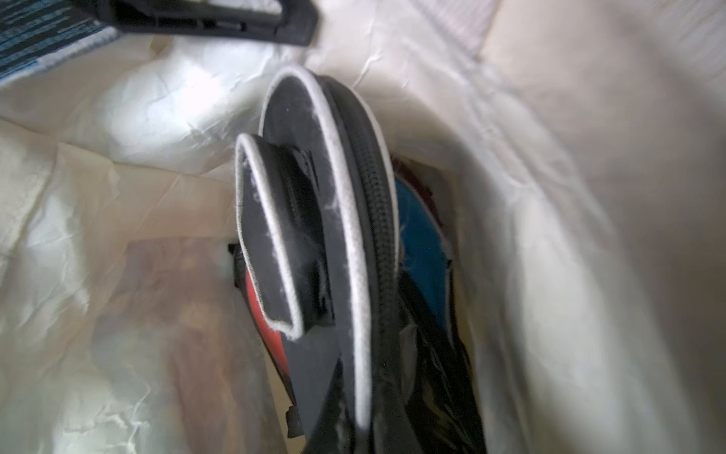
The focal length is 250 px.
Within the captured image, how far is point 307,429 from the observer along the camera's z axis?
0.131 meters

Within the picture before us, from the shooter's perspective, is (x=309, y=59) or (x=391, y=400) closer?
(x=391, y=400)

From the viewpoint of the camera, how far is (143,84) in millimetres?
124

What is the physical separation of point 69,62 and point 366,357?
159 mm

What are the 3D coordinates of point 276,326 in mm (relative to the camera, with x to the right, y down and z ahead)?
(-33, 38, 102)

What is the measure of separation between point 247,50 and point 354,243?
0.362 feet

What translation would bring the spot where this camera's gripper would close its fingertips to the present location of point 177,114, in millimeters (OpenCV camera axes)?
(-96, -105, 39)

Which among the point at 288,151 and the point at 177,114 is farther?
the point at 177,114

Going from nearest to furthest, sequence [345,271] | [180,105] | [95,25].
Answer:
1. [345,271]
2. [95,25]
3. [180,105]

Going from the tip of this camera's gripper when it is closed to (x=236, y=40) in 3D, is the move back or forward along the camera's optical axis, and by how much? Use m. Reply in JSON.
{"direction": "forward", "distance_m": 0.023}

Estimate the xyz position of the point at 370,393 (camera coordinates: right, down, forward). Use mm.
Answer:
(3, 41, 67)

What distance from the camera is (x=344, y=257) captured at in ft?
0.222

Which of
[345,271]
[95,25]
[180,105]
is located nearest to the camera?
[345,271]

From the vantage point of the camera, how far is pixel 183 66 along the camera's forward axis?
0.123 metres

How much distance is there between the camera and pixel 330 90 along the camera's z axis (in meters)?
0.078

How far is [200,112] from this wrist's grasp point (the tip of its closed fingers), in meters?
0.141

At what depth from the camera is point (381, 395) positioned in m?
0.068

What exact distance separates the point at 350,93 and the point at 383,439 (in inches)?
3.58

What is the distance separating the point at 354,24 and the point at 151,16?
0.271 ft

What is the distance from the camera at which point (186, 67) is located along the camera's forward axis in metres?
0.123

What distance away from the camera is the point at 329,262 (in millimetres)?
74

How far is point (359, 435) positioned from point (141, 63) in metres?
0.168

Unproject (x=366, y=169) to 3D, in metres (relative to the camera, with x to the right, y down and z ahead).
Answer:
(0.002, -0.014, 0.071)

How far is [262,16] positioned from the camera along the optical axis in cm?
11.0

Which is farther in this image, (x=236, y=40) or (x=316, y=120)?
(x=236, y=40)

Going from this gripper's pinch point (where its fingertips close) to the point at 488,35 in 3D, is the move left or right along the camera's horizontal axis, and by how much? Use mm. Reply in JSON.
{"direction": "right", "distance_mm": 35}
